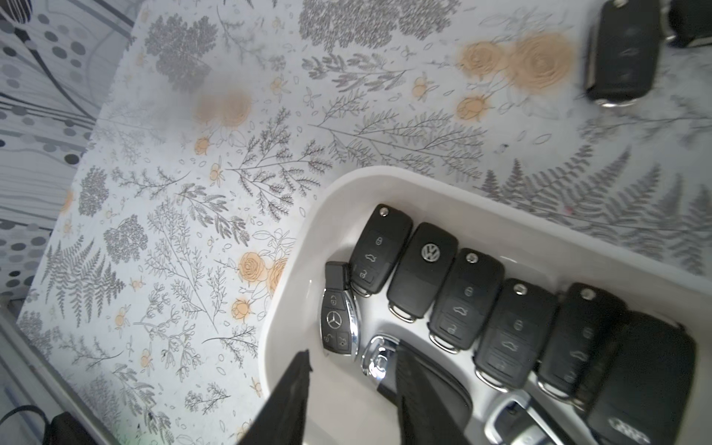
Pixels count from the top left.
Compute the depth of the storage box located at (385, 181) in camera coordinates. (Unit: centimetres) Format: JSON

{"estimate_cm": 16.0}

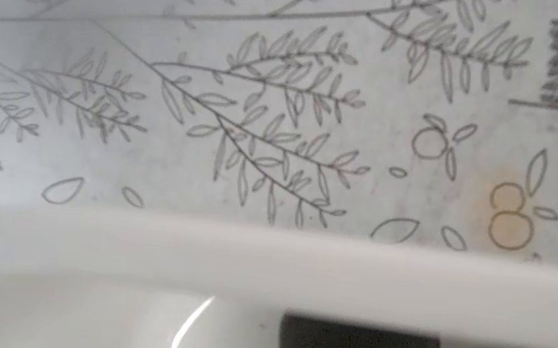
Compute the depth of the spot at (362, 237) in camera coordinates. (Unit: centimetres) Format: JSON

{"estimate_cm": 9.9}

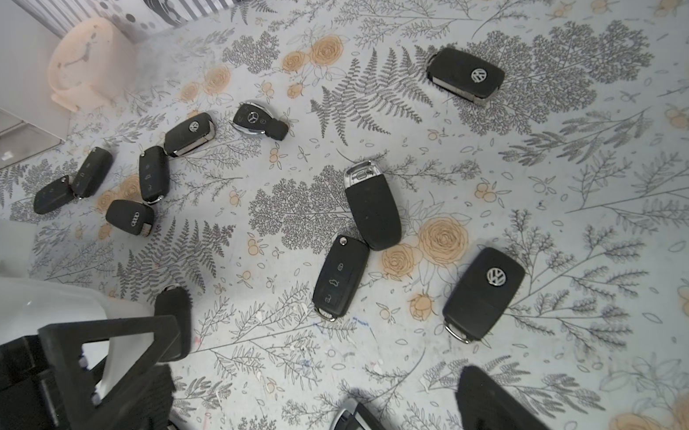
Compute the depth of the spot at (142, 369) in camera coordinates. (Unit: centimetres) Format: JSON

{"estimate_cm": 18.0}

